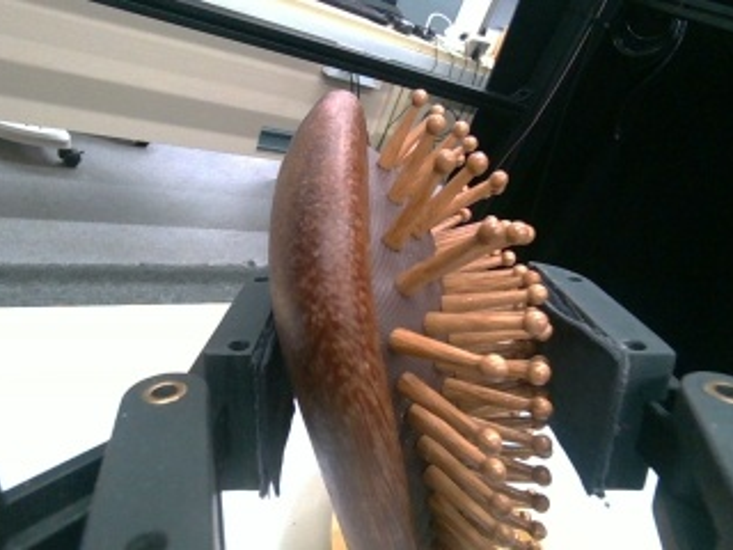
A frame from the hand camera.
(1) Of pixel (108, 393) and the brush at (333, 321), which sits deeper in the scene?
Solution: I think pixel (108, 393).
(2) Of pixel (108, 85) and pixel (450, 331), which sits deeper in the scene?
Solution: I think pixel (108, 85).
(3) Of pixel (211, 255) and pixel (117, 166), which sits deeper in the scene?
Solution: I think pixel (117, 166).
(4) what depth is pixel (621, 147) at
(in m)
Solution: Estimated at 1.268 metres.
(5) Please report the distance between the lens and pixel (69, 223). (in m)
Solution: I'd say 1.378 metres.
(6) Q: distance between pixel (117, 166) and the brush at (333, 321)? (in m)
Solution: approx 1.900 metres
